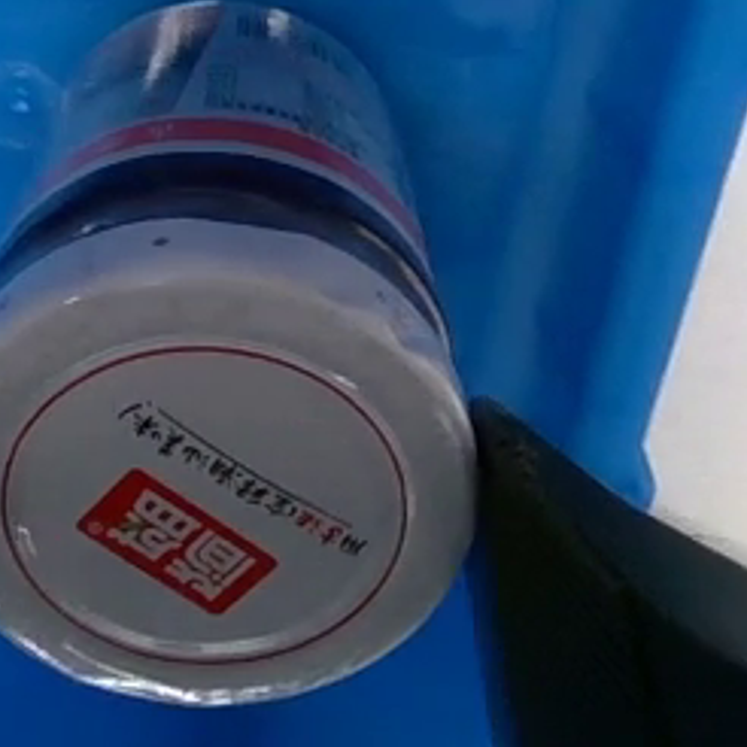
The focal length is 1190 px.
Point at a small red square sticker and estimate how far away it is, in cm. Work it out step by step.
Pixel: (144, 523)
Edge pixels: (103, 496), (251, 591)
Span in pixels = √((251 - 103)² + (591 - 496)²) = 176 px
Real span ≈ 2.0 cm
Distance = focal length · real span / span in pixels = 1190 · 2.0 / 176 = 13.5 cm
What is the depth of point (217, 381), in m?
0.123
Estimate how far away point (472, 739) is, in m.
0.184
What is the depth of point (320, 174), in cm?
14.1
